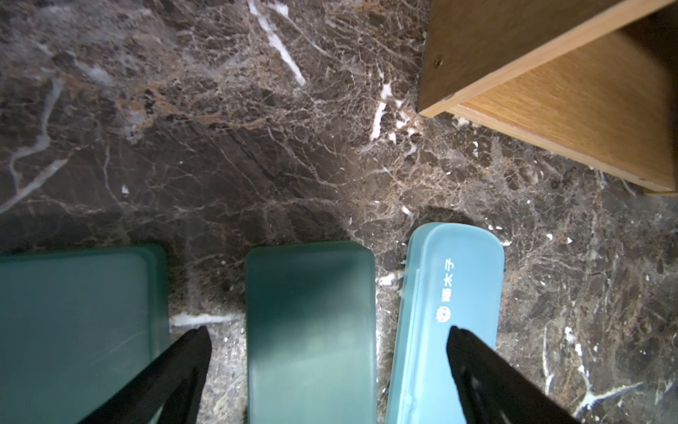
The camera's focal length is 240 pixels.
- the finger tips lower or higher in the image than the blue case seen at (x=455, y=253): lower
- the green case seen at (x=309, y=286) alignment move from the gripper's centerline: 0.012 m left and 0.002 m up
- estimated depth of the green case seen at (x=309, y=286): 0.118 m
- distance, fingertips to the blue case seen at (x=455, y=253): 0.104 m
